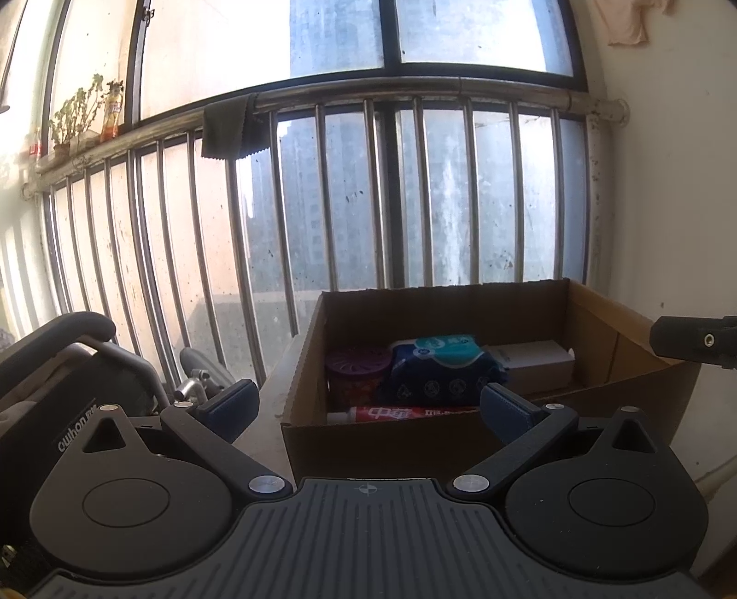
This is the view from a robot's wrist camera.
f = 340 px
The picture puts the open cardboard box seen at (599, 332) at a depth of 11 in.
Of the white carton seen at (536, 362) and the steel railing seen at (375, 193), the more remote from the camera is the steel railing.
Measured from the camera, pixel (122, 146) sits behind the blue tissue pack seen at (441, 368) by 17 in.
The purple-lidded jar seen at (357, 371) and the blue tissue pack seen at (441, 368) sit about 3 in from each other.
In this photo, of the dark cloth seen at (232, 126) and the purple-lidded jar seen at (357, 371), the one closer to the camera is the purple-lidded jar.
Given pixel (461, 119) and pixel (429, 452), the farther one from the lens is pixel (461, 119).
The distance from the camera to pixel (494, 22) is 26 in.
